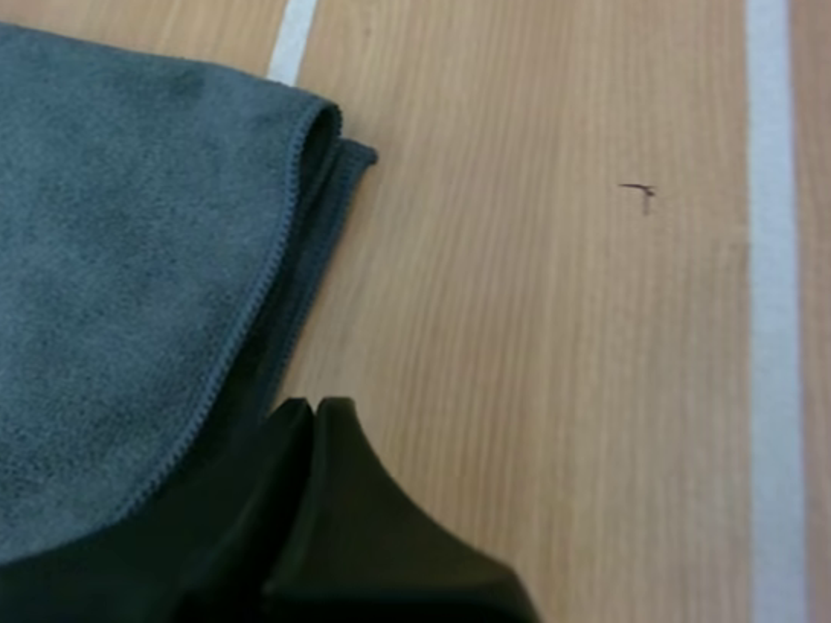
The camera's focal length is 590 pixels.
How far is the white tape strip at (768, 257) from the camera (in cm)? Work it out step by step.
Physical size ≈ 1.2 cm
Opposite edges: (751, 257), (796, 257)
Size in the image = 796 - 751 = 45 px
Distance from the camera = focal length × physical size / size in the image = 590 × 1.2 / 45 = 15.7 cm
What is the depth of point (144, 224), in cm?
19.3
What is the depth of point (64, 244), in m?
0.195
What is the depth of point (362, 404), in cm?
17.6
